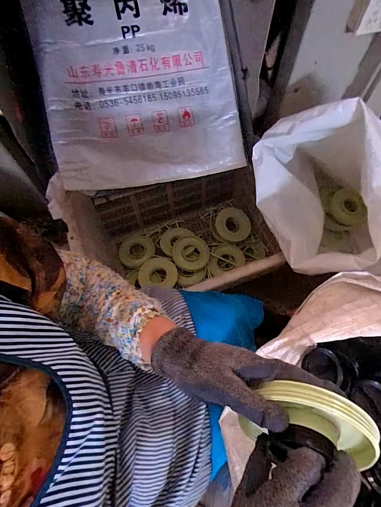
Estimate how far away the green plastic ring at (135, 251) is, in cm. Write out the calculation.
Opposite edges: (118, 251), (155, 251)
True span: about 13.1 cm
Span in pixels = 155 - 118 = 37 px
Focal length: about 280 px
Depth = focal length * true span / span in pixels = 280 * 13.1 / 37 = 99.1 cm
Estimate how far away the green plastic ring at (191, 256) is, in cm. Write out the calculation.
Opposite edges: (172, 253), (209, 253)
True span: about 12.8 cm
Span in pixels = 209 - 172 = 37 px
Depth = focal length * true span / span in pixels = 280 * 12.8 / 37 = 96.9 cm
